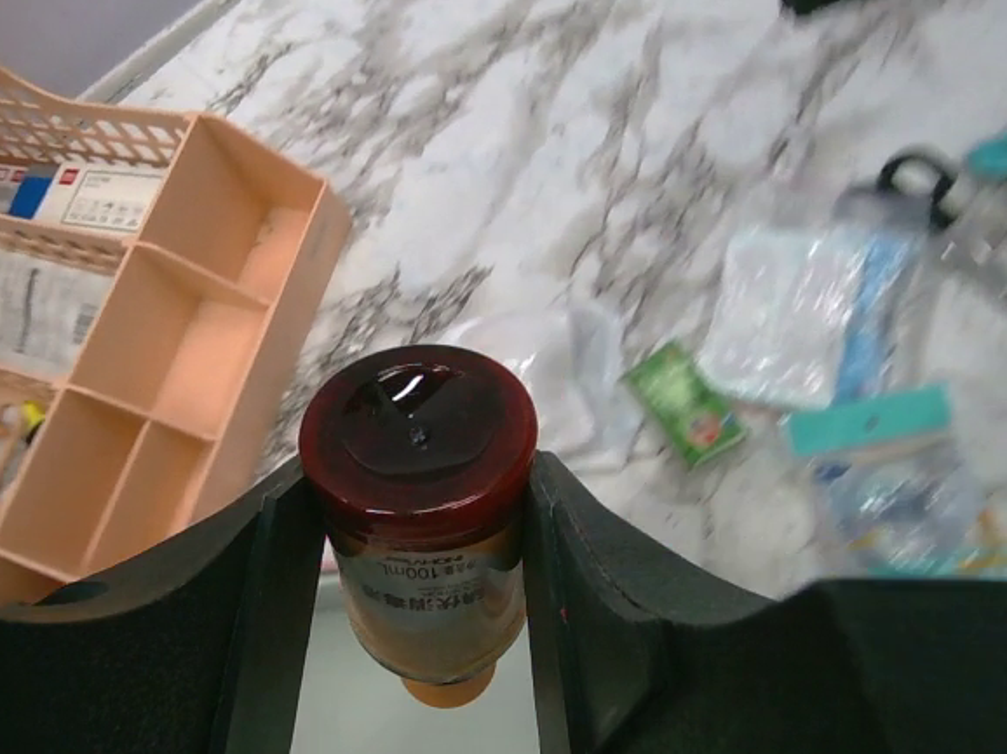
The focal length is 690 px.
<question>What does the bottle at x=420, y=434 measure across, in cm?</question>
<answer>My estimate is 3.5 centimeters.</answer>
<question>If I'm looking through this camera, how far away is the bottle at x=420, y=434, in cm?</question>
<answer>About 12.3 centimeters from the camera.</answer>
